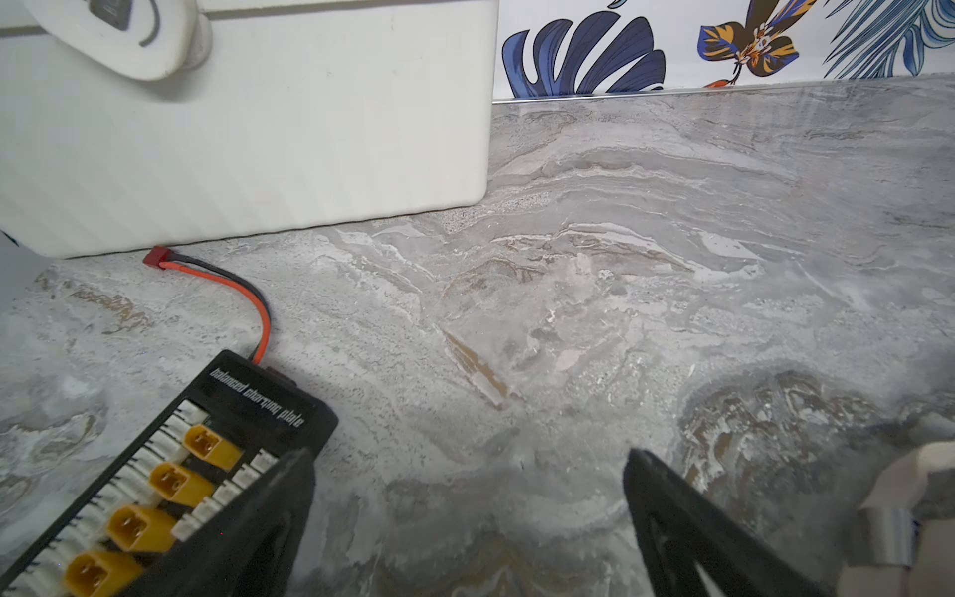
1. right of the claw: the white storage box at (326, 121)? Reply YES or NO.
NO.
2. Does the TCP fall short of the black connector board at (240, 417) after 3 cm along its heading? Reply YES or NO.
YES.
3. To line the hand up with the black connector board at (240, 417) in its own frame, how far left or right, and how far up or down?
Left 10.0 cm, down 2.7 cm.
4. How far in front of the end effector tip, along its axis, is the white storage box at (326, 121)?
13.7 cm.
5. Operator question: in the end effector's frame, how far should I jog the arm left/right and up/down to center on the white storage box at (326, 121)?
Left 7.8 cm, up 7.9 cm.
